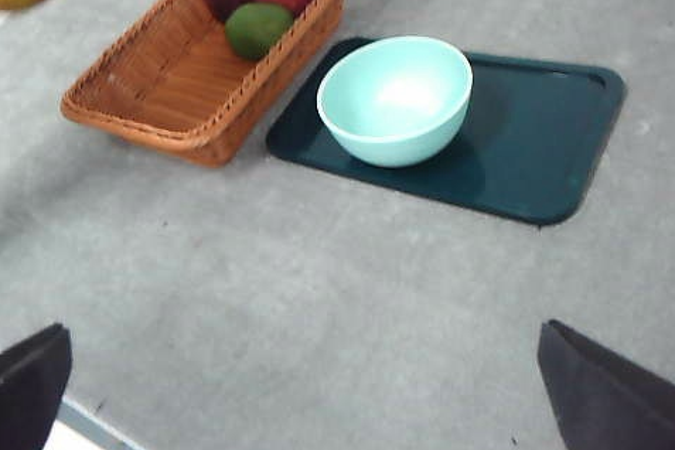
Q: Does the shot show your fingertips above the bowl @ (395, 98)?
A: No.
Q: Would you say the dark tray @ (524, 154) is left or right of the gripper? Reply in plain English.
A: Relative to the gripper, the dark tray @ (524, 154) is on the right.
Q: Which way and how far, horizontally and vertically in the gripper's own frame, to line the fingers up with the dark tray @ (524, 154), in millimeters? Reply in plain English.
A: To center the dark tray @ (524, 154) on the tool axis, the gripper moves 167mm to the right and 79mm down.
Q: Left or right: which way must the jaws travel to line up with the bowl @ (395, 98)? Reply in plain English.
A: Relative to my fingers, the bowl @ (395, 98) is on my right.
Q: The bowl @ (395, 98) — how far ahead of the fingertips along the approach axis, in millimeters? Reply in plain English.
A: Moving straight along its axis, the tool tip reaches the level of the bowl @ (395, 98) after 429mm.
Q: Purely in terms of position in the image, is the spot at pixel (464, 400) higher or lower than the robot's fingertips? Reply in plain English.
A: The spot at pixel (464, 400) is lower in the image.
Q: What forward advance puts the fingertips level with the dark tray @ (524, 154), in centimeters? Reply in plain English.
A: The remaining forward travel before the fingers are even with the dark tray @ (524, 154) is 35.8cm.
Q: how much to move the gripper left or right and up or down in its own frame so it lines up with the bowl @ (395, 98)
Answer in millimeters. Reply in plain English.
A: To center the bowl @ (395, 98) on the tool axis, the gripper moves 78mm to the right and 52mm down.
